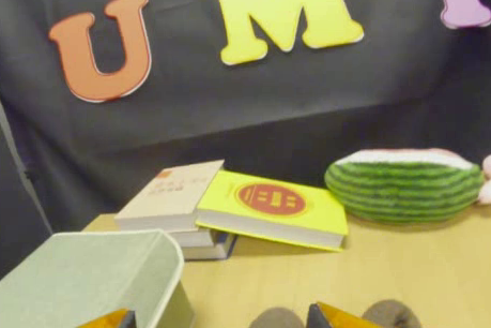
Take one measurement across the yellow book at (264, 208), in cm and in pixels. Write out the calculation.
True size ≈ 26.2 cm
Edge pixels: (202, 196), (346, 224)
Size in pixels = √((346 − 202)² + (224 − 196)²) = 147 px
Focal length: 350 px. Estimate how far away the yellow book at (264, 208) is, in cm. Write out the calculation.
Distance = focal length × true size ÷ size in pixels = 350 × 26.2 ÷ 147 = 62.4 cm
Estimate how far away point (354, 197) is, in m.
0.606
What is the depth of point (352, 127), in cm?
78.9
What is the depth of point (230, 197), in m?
0.621
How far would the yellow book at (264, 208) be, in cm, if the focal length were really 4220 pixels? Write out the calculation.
Distance = focal length × true size ÷ size in pixels = 4220 × 26.2 ÷ 147 = 752.1 cm
